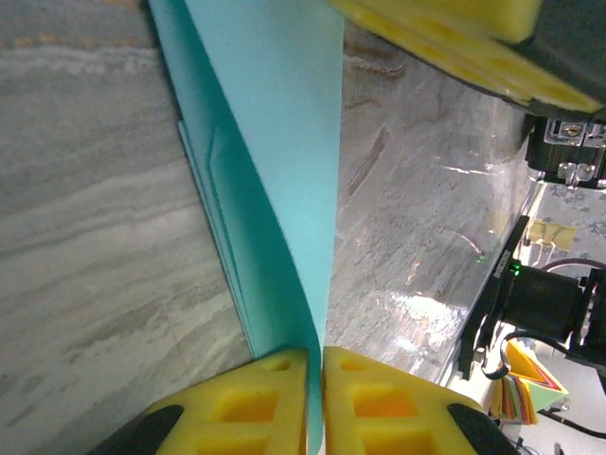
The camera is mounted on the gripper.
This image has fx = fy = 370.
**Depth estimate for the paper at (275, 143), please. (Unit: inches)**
3 in

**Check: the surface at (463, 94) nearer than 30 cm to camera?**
Yep

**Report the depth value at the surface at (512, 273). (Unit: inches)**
14 in

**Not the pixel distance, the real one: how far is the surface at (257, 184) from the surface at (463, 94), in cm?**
13 cm

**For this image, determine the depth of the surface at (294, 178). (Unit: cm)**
8 cm

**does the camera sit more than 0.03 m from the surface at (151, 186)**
Yep

